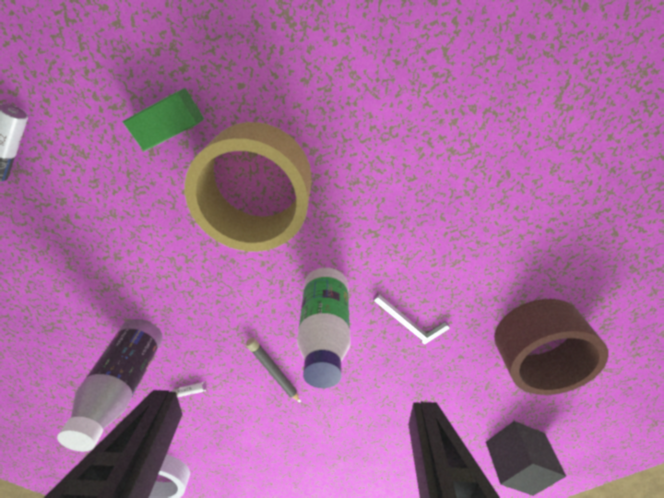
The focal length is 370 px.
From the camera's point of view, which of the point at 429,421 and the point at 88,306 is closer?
the point at 429,421

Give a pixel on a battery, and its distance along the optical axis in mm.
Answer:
[10, 136], 293 mm

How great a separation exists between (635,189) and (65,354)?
0.62 m

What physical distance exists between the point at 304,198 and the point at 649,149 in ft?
0.94

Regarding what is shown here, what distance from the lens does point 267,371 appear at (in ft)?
1.44

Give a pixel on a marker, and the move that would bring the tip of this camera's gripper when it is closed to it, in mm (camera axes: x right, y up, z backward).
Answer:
(272, 368), offset (-58, -89, -317)

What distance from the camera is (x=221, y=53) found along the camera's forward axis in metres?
0.28

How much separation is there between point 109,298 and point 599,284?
20.07 inches

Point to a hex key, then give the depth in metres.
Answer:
[409,323], 0.402 metres

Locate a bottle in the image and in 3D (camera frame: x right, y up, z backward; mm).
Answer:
(324,326), at (-6, -63, -305)

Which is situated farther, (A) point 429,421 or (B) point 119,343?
(B) point 119,343

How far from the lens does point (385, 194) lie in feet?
1.09

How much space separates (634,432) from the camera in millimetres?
511

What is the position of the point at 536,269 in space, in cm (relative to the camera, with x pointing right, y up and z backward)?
(20.3, -2.1, -37.2)

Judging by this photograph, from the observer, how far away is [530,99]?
28.8 cm

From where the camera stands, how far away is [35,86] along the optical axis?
288mm

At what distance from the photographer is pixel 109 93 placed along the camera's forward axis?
0.29 meters

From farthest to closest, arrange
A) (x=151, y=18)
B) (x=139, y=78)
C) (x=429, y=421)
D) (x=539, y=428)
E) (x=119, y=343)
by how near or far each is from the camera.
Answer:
(x=539, y=428)
(x=119, y=343)
(x=139, y=78)
(x=151, y=18)
(x=429, y=421)

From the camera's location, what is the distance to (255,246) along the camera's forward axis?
0.31m

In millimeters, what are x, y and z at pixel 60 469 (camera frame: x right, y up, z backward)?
(-422, -343, -583)

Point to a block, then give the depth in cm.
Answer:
[163,120], 28.0 cm

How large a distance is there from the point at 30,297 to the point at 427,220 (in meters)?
0.42
